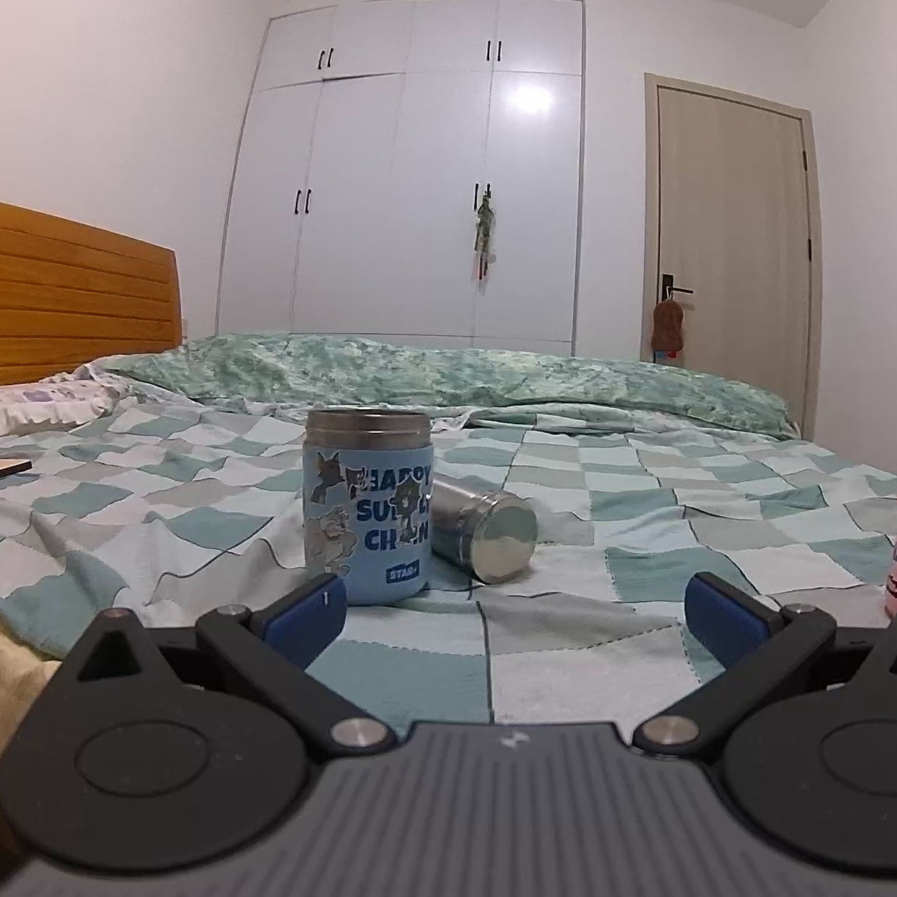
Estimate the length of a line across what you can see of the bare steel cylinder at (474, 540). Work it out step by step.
Actual size ≈ 5.9 cm
Opposite edges: (466, 572), (489, 490)
Size in pixels = √((489 - 466)² + (572 - 490)²) = 85 px
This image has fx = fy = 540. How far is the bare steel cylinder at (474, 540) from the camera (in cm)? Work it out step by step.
Distance = focal length · actual size / size in pixels = 540 · 5.9 / 85 = 37.5 cm
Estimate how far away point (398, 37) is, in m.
2.086
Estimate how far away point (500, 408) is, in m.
1.110
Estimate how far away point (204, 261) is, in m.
2.119
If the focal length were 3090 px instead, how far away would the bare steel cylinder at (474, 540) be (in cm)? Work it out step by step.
Distance = focal length · actual size / size in pixels = 3090 · 5.9 / 85 = 214.5 cm
